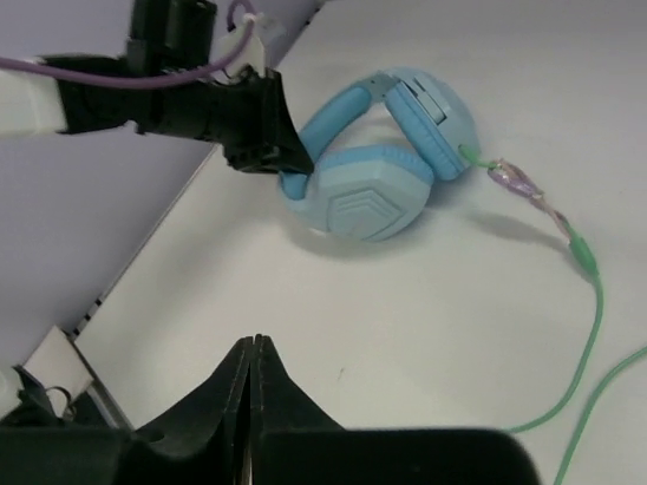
Query: Along the approach vector, what's the offset from the TCP to the headphones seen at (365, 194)? I need it in m. Answer in a sentence.
Result: Ignoring sideways offset, the headphones are ahead of the fingertips along the tool axis by 0.237 m.
Query: L/R offset to the headphones from the tips? I need it in m. Answer in a sentence.
Result: Relative to the jaws, the side-to-side position of the headphones is 0.087 m to the right.
